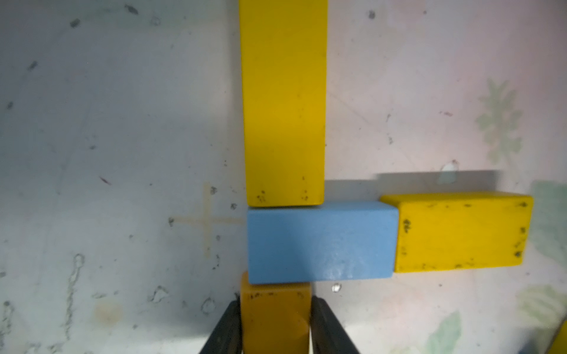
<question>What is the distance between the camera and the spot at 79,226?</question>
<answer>Approximately 83 millimetres.</answer>
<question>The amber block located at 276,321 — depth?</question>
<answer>Depth: 79 millimetres.</answer>
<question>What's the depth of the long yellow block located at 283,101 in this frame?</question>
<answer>67 millimetres from the camera.</answer>
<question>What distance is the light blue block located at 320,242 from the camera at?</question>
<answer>Maybe 75 millimetres.</answer>
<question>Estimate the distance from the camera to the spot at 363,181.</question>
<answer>88 millimetres from the camera.</answer>
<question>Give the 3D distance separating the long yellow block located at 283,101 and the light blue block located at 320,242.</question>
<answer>About 49 millimetres.</answer>
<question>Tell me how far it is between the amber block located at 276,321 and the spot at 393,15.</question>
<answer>I'd say 122 millimetres.</answer>
